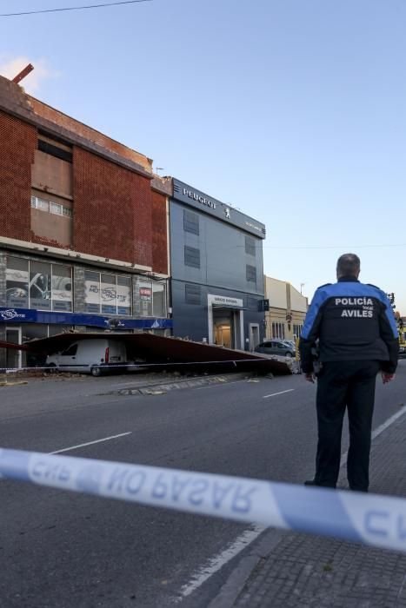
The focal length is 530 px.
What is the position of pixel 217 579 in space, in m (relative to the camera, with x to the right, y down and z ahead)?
(0.09, 1.71, 3.31)

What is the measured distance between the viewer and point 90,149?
32.2 meters

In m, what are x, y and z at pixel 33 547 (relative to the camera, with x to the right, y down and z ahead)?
(-1.20, 1.73, 3.79)

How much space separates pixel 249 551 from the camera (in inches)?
146

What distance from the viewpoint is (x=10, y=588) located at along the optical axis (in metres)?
3.16

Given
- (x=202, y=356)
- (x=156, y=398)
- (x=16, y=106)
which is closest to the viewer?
(x=156, y=398)

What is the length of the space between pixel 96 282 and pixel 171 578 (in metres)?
30.5

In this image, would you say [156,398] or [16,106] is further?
[16,106]

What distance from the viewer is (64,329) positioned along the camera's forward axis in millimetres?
30000

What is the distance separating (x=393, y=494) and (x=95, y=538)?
2629 millimetres

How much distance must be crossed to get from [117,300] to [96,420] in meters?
24.7

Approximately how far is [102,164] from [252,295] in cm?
2362

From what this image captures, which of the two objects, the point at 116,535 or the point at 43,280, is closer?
the point at 116,535

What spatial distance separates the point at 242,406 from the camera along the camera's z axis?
12.1m

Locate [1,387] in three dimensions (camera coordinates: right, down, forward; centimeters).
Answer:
(-728, 303, 1931)

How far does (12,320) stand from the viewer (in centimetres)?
2675

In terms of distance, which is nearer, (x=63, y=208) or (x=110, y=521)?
(x=110, y=521)

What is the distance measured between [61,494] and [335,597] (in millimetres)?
2998

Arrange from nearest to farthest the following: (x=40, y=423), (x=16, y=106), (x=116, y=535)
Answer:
1. (x=116, y=535)
2. (x=40, y=423)
3. (x=16, y=106)

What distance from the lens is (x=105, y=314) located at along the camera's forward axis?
3309 centimetres

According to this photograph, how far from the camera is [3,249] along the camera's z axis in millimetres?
27266

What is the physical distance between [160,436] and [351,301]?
15.4 feet

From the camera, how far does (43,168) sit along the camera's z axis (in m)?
29.7
